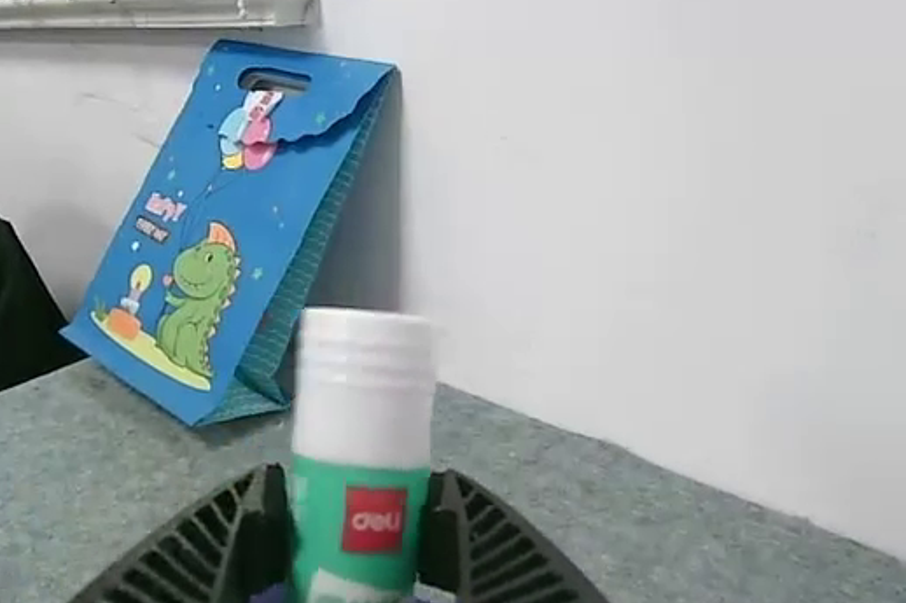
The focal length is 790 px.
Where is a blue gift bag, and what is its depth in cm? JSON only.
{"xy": [238, 233], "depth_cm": 52.5}
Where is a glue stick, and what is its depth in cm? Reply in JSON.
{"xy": [350, 521], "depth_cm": 11.6}
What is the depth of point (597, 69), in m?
0.41
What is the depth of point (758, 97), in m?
0.36
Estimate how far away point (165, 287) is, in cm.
55.4
